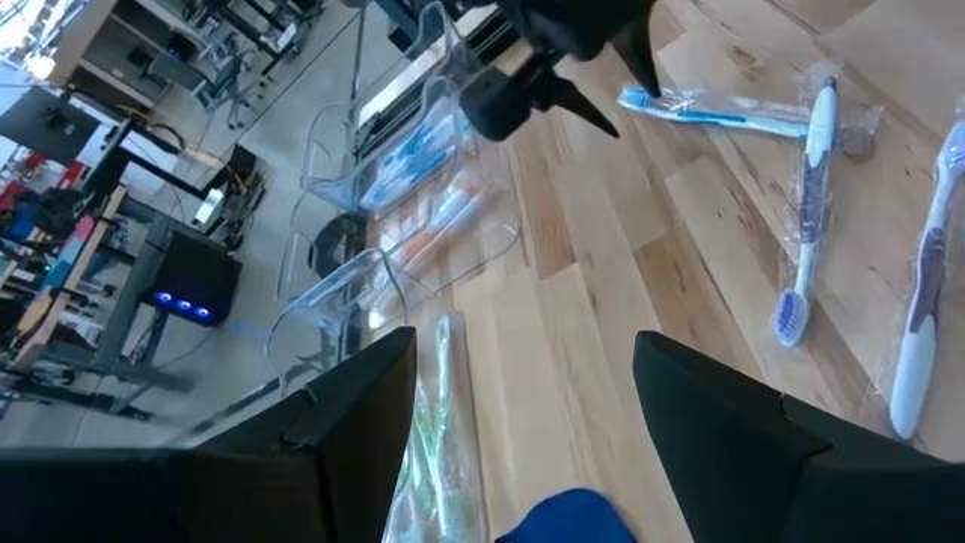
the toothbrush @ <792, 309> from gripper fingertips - 243 mm.
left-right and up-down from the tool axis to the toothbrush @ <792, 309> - 169 mm to the right; 60 mm down.
